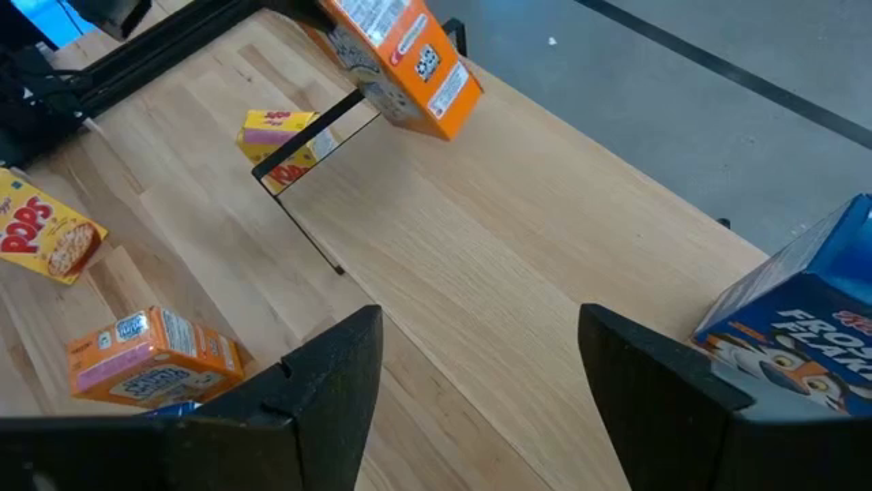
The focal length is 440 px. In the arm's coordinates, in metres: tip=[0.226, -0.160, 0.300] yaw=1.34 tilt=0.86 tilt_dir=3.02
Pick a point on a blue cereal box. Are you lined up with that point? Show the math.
Blue cereal box: pixel (785, 328)
Going straight down, the gripper lands at: (498, 414)
Gap right in the image: about 0.119 m
Gap up in the image: about 0.021 m
Image right, in the arm's axes = (cos(yaw), sin(yaw)) = (cos(1.34), sin(1.34)) = (0.229, 0.973)
Image up, in the arm's axes = (-sin(yaw), cos(yaw)) = (-0.973, 0.229)
Move = gap right * image right + gap up * image up = 0.119 * (0.229, 0.973) + 0.021 * (-0.973, 0.229) = (0.007, 0.121) m
New position = tip + move = (0.226, -0.160) + (0.007, 0.121) = (0.233, -0.039) m
Distance to move = sqrt(0.007^2 + 0.121^2) = 0.121 m
Lined up (within 0.02 m)? 0.121 >= 0.02, so no
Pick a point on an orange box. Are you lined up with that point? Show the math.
Orange box: pixel (153, 362)
Going straight down, the gripper lands at: (498, 414)
Gap right in the image: about -0.255 m
Gap up in the image: about 0.044 m
Image right, in the arm's axes = (cos(yaw), sin(yaw)) = (cos(1.34), sin(1.34)) = (0.229, 0.973)
Image up, in the arm's axes = (-sin(yaw), cos(yaw)) = (-0.973, 0.229)
Move = gap right * image right + gap up * image up = -0.255 * (0.229, 0.973) + 0.044 * (-0.973, 0.229) = (-0.101, -0.238) m
New position = tip + move = (0.226, -0.160) + (-0.101, -0.238) = (0.125, -0.398) m
Distance to move = sqrt((-0.101)^2 + (-0.238)^2) = 0.259 m
Lined up (within 0.02 m)? 0.259 >= 0.02, so no
